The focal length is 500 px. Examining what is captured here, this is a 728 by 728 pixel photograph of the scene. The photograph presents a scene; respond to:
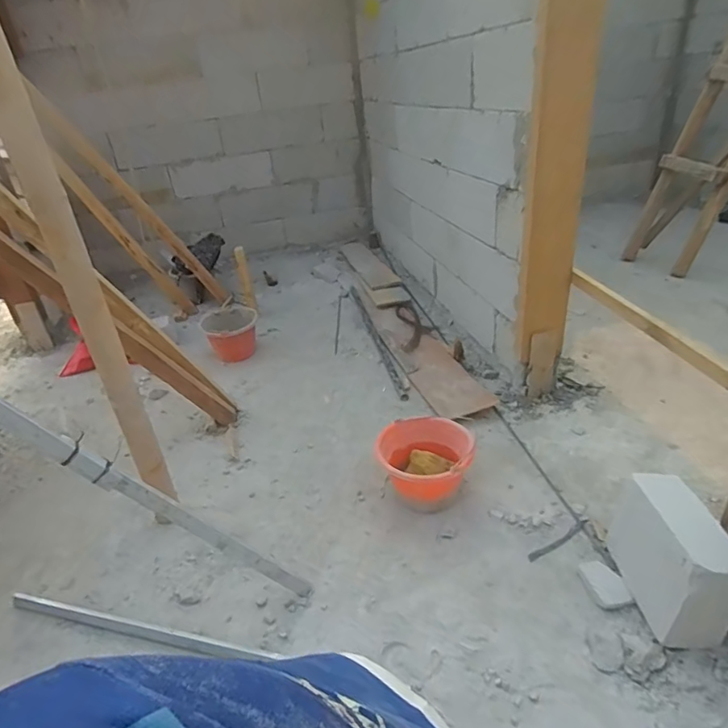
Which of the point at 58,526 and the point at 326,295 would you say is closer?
the point at 58,526

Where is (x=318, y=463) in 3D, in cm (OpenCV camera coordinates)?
(-14.0, 30.1, 151.2)

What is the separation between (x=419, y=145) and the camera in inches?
89.42

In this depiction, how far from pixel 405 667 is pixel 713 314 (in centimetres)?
193.8

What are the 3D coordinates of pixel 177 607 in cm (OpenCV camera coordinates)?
(-42.5, 55.6, 112.3)

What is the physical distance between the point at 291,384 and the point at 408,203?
1304 mm

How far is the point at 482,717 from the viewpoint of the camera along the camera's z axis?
2.870ft

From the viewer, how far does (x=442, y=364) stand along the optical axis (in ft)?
6.312

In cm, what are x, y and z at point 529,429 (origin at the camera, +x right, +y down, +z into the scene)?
(50.6, 20.1, 155.1)

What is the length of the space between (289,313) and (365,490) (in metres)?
1.390

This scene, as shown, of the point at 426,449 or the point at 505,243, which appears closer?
the point at 426,449

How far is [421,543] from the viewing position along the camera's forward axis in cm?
119.3

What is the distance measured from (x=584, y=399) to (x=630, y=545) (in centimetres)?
71.4

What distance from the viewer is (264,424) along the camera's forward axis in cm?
171.6

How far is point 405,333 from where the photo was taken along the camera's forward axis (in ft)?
7.157

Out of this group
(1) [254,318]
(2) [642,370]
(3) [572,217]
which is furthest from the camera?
(1) [254,318]

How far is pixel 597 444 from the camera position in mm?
1463

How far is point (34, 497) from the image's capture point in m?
1.504

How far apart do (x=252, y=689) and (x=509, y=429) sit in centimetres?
145.4

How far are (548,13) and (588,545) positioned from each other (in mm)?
1250

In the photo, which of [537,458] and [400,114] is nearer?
[537,458]

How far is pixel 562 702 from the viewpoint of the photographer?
87.5 centimetres

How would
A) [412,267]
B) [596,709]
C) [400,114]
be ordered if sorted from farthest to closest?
[412,267], [400,114], [596,709]
